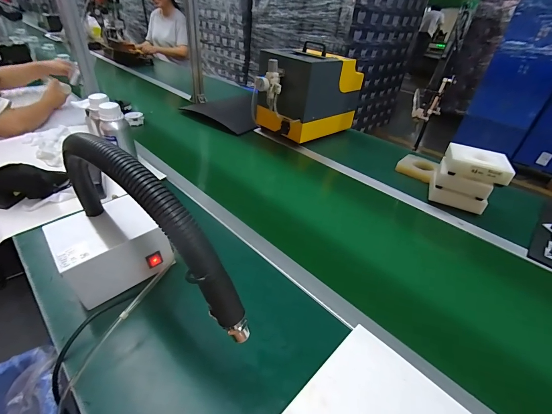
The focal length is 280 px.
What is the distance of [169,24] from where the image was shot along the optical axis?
2239 millimetres

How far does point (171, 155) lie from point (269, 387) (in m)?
1.198

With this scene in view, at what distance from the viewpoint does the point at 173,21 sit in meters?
2.220

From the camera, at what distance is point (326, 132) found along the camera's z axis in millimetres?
1072

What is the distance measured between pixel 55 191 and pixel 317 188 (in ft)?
2.641

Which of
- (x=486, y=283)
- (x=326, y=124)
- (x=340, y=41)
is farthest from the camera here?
(x=340, y=41)

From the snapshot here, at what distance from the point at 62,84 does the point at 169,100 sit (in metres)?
1.301

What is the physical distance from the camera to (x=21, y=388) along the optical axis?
20.54 inches

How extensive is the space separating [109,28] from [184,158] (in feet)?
4.556

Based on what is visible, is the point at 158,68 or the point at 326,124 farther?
the point at 158,68

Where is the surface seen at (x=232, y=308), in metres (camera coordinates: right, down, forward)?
(-0.045, 0.103, 0.286)

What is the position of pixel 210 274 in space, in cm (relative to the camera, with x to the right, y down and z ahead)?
(-6.2, 6.5, 26.7)

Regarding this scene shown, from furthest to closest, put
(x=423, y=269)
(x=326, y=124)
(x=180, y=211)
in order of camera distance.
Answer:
(x=326, y=124) > (x=423, y=269) > (x=180, y=211)

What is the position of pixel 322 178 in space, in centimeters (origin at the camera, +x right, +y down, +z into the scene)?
(17.7, -10.9, 107.3)

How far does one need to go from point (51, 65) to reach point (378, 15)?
2085mm

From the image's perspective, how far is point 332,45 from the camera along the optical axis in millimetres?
2148

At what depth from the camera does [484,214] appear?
2.417ft

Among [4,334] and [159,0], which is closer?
[4,334]

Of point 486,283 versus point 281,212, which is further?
point 281,212

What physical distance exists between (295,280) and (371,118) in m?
2.536

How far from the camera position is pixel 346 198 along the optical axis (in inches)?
42.09

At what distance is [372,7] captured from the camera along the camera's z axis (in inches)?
79.17

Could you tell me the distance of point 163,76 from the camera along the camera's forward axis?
216.0 centimetres
